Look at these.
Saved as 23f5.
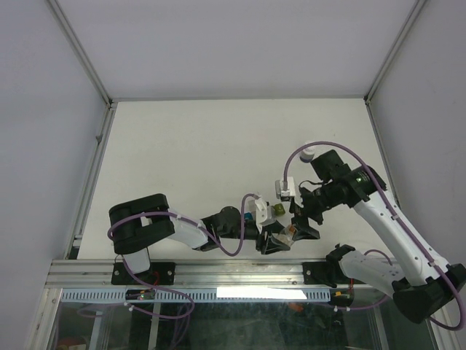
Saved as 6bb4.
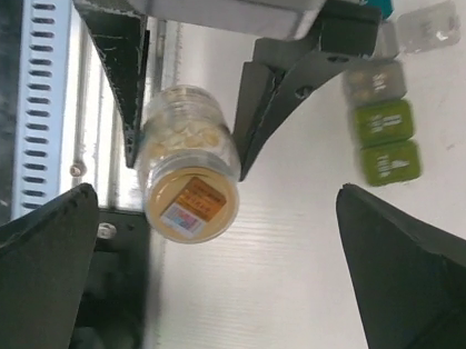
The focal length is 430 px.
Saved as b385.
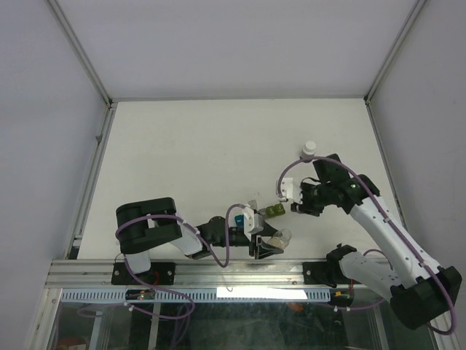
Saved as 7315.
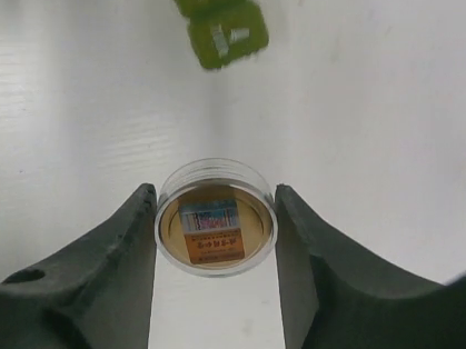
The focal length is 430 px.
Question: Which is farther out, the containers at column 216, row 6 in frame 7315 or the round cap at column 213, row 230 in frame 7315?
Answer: Of the containers at column 216, row 6 in frame 7315 and the round cap at column 213, row 230 in frame 7315, the one sitting further away is the containers.

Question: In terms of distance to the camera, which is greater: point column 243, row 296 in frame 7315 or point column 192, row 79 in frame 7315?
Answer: Of point column 243, row 296 in frame 7315 and point column 192, row 79 in frame 7315, the one farther from the camera is point column 243, row 296 in frame 7315.

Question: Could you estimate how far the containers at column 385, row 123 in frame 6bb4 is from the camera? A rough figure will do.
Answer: The distance from the camera to the containers at column 385, row 123 in frame 6bb4 is 304 millimeters.

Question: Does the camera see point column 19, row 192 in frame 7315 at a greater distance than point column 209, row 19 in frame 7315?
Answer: yep

